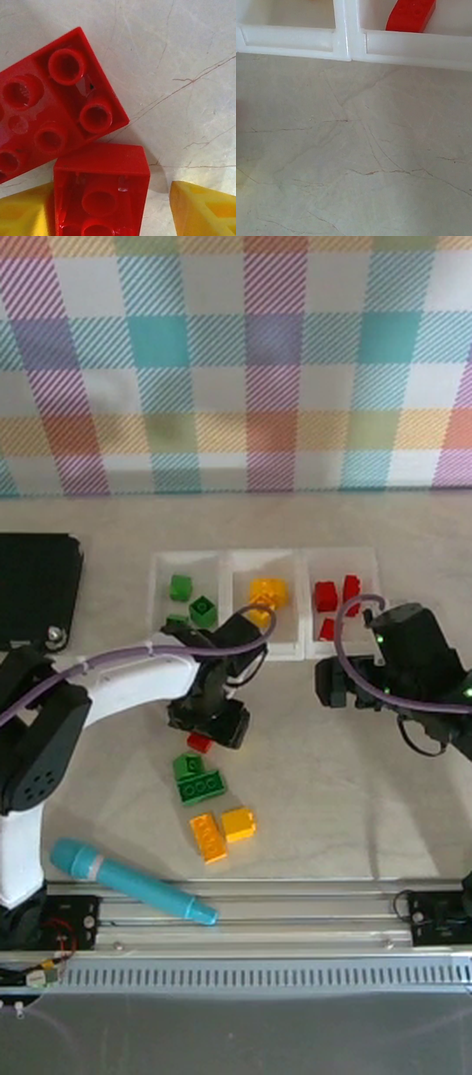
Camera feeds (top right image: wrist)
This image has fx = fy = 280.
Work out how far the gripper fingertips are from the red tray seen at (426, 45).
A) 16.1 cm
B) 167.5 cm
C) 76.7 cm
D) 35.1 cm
A
